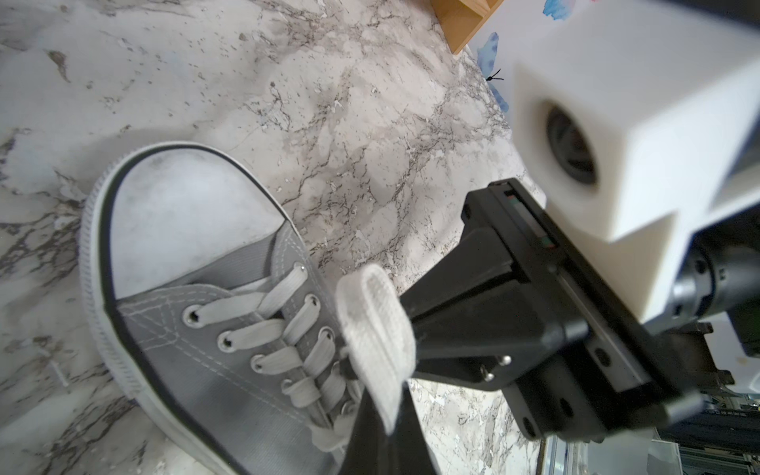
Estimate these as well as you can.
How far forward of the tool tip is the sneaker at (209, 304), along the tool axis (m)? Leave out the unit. 0.022
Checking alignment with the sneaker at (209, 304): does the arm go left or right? left
